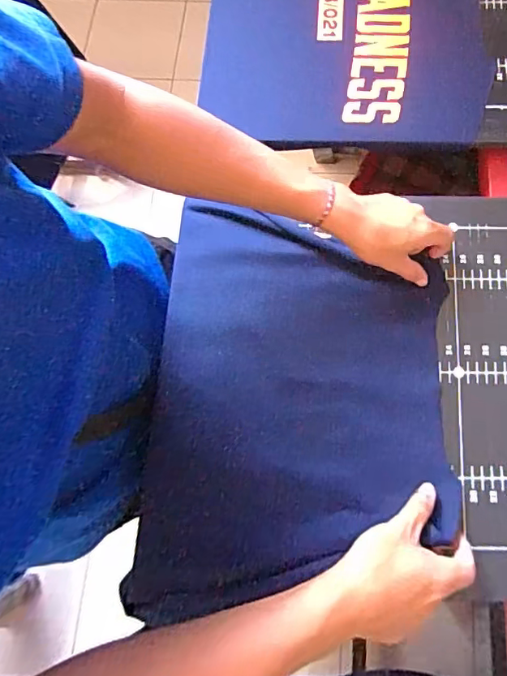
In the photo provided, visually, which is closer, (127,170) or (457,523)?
(127,170)

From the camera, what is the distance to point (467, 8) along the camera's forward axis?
53.1cm

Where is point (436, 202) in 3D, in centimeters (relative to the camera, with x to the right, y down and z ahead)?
(21.2, -15.5, 53.5)

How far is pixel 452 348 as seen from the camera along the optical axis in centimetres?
53.8

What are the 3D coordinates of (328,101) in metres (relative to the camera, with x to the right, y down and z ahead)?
(0.089, -0.298, 0.571)

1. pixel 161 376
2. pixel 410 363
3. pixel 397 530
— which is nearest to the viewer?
pixel 397 530

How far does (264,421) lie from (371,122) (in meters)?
0.36

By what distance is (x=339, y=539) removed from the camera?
56.0 cm

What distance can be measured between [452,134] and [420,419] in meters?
0.33

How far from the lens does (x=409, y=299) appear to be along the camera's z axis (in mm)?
550

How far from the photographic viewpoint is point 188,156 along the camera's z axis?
1.377ft

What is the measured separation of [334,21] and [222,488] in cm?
57.1

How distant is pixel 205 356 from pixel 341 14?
470 millimetres

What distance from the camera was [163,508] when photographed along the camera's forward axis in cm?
61.1

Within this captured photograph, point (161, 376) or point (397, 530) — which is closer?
point (397, 530)

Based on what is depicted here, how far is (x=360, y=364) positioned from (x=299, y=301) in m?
0.10

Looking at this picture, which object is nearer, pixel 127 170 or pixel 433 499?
pixel 127 170

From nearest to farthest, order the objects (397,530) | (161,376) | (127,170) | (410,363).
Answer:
(127,170) → (397,530) → (410,363) → (161,376)

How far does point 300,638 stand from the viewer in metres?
0.45

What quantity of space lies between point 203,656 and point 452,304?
0.35 metres

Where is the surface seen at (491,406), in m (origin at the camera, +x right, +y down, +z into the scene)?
(0.253, 0.069, 0.530)

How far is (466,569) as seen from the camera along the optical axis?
499mm

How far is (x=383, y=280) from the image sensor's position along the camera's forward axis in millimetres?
557
